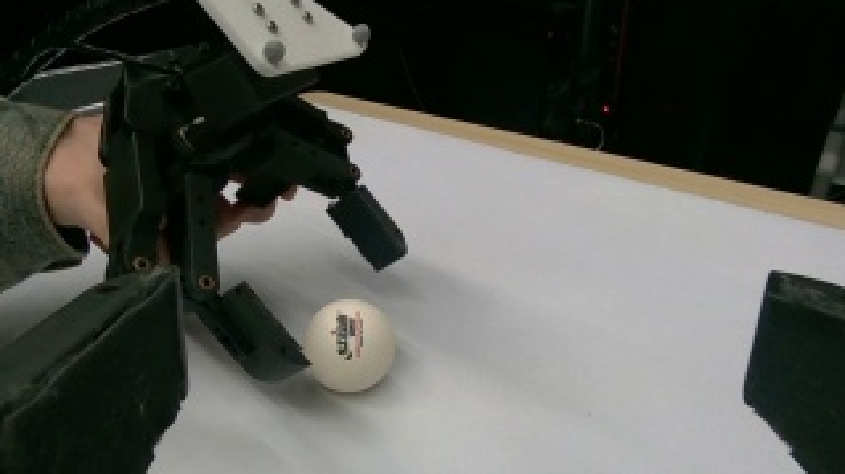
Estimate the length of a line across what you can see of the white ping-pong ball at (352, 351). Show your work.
Actual size ≈ 3.7 cm
Edge pixels: (329, 304), (369, 385)
Size in the image = √((369 − 329)² + (385 − 304)²) = 90 px
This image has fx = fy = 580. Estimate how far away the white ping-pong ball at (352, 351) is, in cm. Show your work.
Distance = focal length × actual size ÷ size in the image = 580 × 3.7 ÷ 90 = 23.8 cm
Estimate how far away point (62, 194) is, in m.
0.242
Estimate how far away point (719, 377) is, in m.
0.252
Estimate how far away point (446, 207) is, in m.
0.418
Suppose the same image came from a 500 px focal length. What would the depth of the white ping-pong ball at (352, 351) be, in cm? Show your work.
Distance = focal length × actual size ÷ size in the image = 500 × 3.7 ÷ 90 = 20.6 cm
